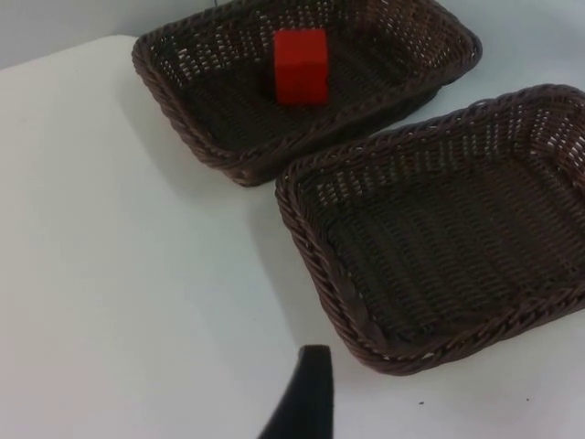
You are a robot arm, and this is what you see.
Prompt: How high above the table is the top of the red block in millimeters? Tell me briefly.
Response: It reaches 72 millimetres.

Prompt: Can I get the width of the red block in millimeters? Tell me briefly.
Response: Approximately 49 millimetres.

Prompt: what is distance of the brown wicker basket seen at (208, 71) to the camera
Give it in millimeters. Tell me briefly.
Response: Estimated at 568 millimetres.

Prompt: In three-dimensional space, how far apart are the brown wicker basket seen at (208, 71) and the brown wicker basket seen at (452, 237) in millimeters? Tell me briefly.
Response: Straight line: 291 millimetres.

